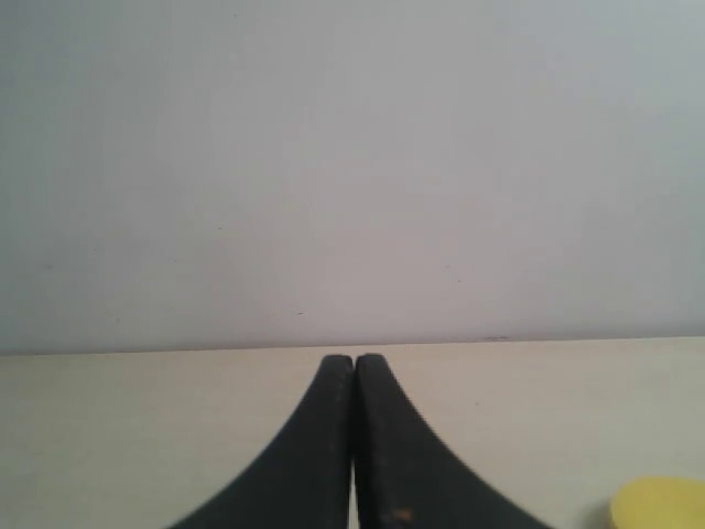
Q1. What's the length of the vector from the surface at (533, 84) to the surface at (620, 43)?
A) 10 centimetres
B) 3 centimetres
C) 5 centimetres
D) 7 centimetres
A1. A

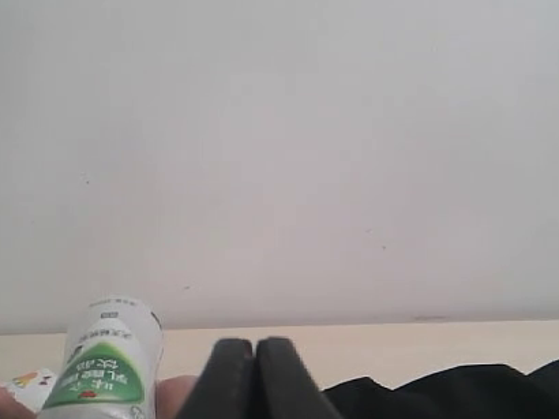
Q2. What's the length of the vector from the surface at (370, 318) to the surface at (186, 193)?
A) 25 centimetres
B) 15 centimetres
C) 41 centimetres
D) 9 centimetres
A2. A

